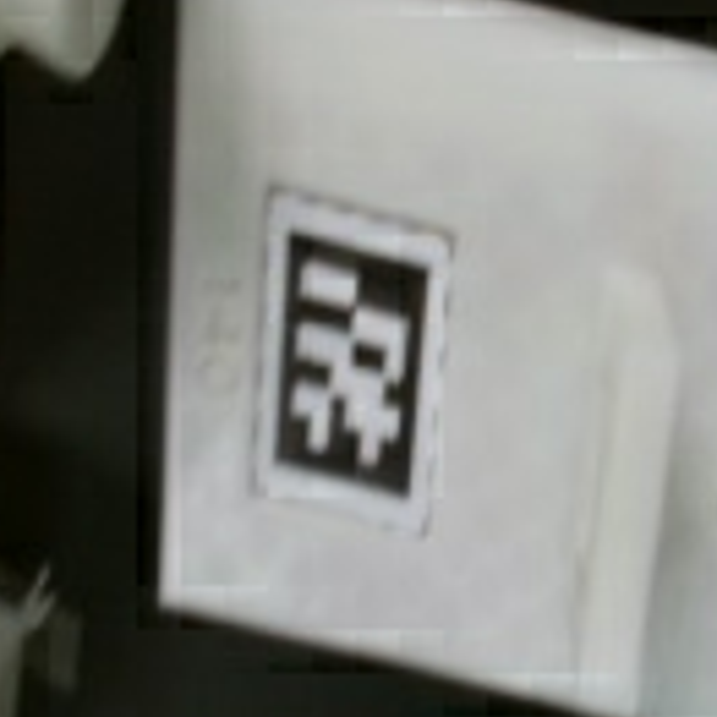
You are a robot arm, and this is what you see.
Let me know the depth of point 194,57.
It's 119 millimetres away.
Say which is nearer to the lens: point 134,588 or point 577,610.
Should be point 577,610.
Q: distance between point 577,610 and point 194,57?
69 millimetres
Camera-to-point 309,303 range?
Around 123 millimetres.
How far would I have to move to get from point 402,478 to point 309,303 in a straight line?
approx 20 millimetres
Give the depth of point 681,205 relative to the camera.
114 millimetres or so.
